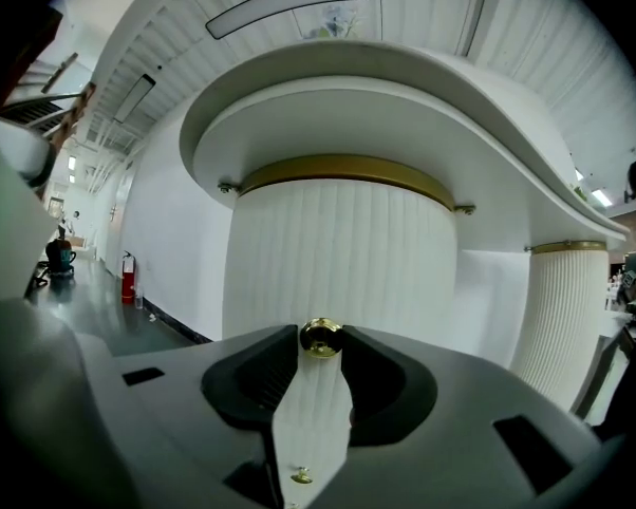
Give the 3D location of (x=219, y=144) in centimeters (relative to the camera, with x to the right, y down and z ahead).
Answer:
(-10.2, -11.2, 12.8)

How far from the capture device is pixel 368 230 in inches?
4.57

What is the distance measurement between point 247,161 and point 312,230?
10.9 cm

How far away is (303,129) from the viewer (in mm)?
104

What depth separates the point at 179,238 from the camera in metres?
0.909

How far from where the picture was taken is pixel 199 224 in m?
0.863

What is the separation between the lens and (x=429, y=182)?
0.418 ft

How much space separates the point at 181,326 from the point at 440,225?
140.3 centimetres

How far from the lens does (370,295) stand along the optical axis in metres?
0.114

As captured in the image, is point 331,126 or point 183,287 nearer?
point 331,126

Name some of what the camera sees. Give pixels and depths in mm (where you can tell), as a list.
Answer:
- small round gold knob [321, 337]
- white ribbed cylindrical pedestal [341, 256]: 117 mm
- thin gold metal band [345, 170]

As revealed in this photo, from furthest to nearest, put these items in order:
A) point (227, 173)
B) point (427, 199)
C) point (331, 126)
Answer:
point (227, 173), point (427, 199), point (331, 126)

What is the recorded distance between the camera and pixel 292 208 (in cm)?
12.7

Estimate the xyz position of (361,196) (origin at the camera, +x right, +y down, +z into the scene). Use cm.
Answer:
(3.5, -4.6, 12.0)

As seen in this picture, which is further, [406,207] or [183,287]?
[183,287]

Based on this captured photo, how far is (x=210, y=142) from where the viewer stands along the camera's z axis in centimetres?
12.5

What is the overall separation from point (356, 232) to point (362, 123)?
0.083m

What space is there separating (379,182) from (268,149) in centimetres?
10.6
